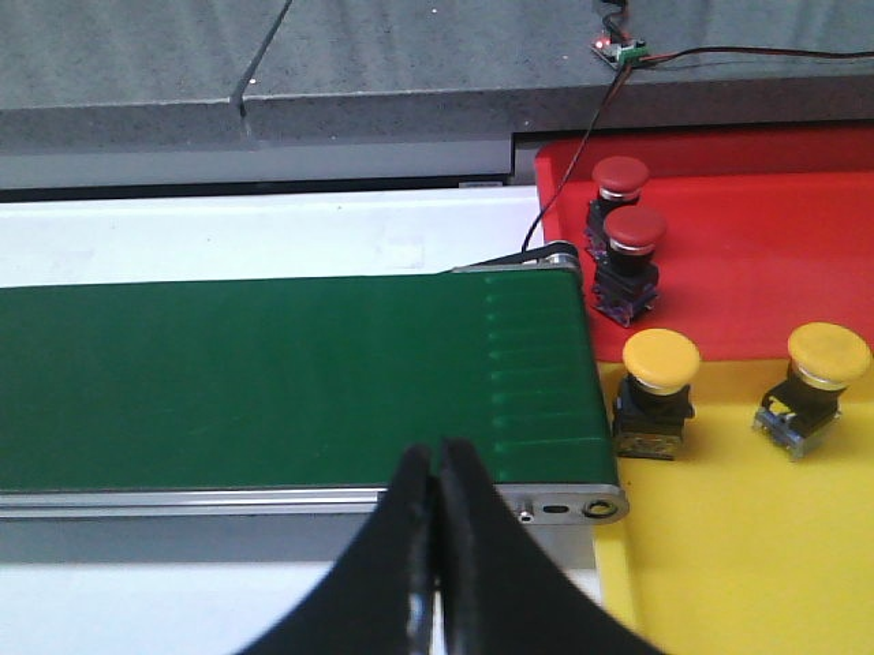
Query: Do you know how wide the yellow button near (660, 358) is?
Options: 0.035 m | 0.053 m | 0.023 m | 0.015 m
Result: 0.035 m
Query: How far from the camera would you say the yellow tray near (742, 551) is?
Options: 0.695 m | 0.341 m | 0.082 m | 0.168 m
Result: 0.341 m
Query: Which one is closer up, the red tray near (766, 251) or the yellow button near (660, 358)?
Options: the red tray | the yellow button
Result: the yellow button
